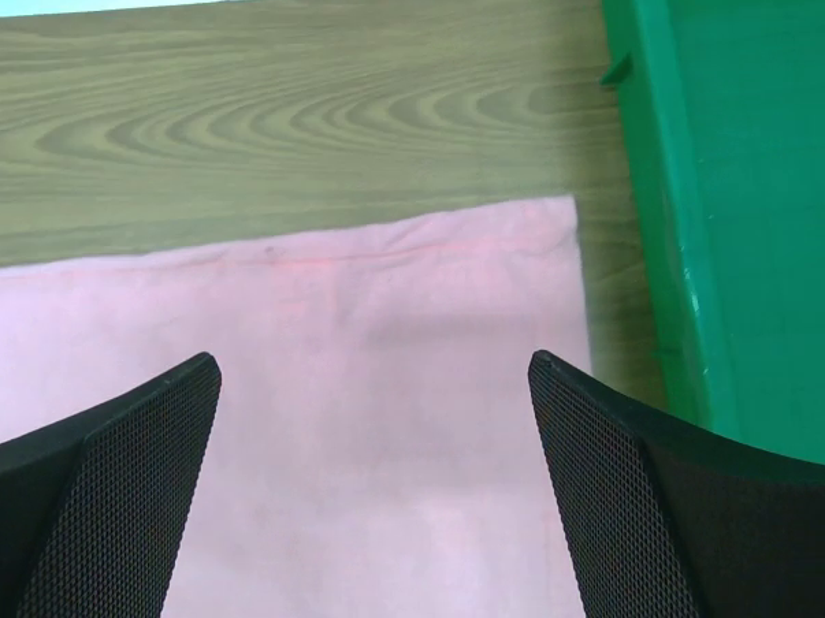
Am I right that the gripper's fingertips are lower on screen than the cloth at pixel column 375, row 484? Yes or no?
no
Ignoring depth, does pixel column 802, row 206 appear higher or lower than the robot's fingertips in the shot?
higher
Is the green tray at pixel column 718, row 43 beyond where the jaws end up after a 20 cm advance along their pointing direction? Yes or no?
no
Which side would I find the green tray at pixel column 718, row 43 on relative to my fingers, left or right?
right
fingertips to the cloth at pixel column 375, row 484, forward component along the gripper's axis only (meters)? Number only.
0.011
